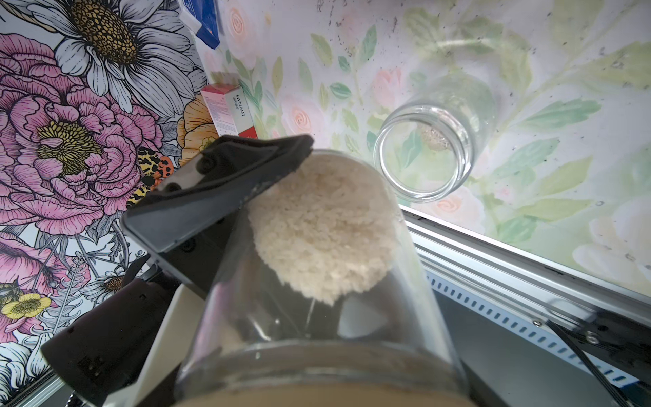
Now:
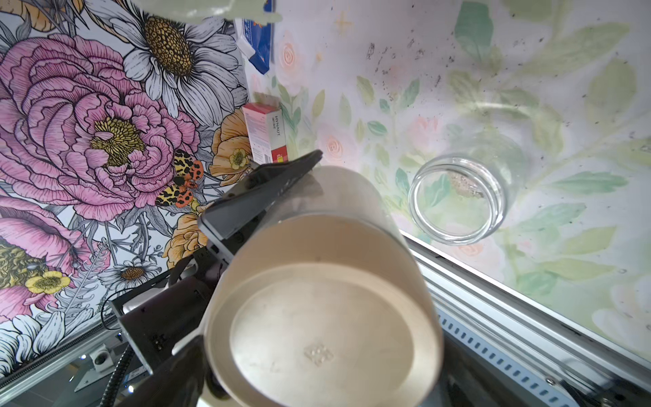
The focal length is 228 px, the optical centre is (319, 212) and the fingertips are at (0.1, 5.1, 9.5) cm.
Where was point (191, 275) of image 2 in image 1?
[148, 277]
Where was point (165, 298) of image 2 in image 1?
[105, 311]
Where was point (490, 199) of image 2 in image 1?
[455, 148]
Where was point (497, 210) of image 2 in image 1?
[465, 158]
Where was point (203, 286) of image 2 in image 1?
[156, 288]
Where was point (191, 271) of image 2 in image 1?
[150, 272]
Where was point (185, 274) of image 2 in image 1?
[143, 276]
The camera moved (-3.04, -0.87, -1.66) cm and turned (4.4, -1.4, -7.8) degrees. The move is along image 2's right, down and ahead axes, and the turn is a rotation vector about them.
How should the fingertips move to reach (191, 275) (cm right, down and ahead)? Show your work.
In image 1: (148, 277)
Lens distortion: small
With the camera's turn undone = (148, 277) rotated by (-4.4, 1.4, 7.8) degrees = (145, 271)
Disparity in x = 145 − 191 = -46 px
Pixels from centre = 145 − 319 = -174 px
Depth = (focal length × move right − pixels from centre × move ahead) ÷ disparity = (228 × (-3.04) − (-174) × (-1.66)) ÷ (-46) = (-693.12 − 288.84) ÷ (-46) = -981.96 ÷ (-46) = 21.3 cm
Right of the camera ≈ -12.0 cm
Down from the camera ≈ 5.4 cm
From the fingertips = (right, down, depth) − fingertips = (-12.0, 5.4, 21.3) − (0.1, 5.1, 9.5) = (-12.1, 0.3, 11.8) cm
Is that point where the fingertips would close? no
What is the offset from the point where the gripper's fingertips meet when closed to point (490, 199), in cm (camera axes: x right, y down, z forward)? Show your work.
In image 1: (455, 148)
Lens distortion: small
With the camera's turn undone = (455, 148) rotated by (-4.4, 1.4, 7.8) degrees = (467, 185)
Disparity in x = 467 − 490 = -23 px
Pixels from centre = 467 − 319 = 148 px
Depth = (focal length × move right − pixels from centre × move ahead) ÷ disparity = (228 × (-3.04) − 148 × (-1.66)) ÷ (-23) = (-693.12 − (-245.68)) ÷ (-23) = -447.44 ÷ (-23) = 19.5 cm
Right of the camera = (x − centre x) × depth ÷ focal length = (490 − 319) × 19.5 ÷ 228 = 14.6 cm
Down from the camera = (y − centre y) × depth ÷ focal length = (199 − 212) × 19.5 ÷ 228 = -1.1 cm
From the fingertips = (right, down, depth) − fingertips = (14.6, -1.1, 19.5) − (0.1, 5.1, 9.5) = (14.5, -6.2, 10.0) cm
Is that point where the fingertips would close? no
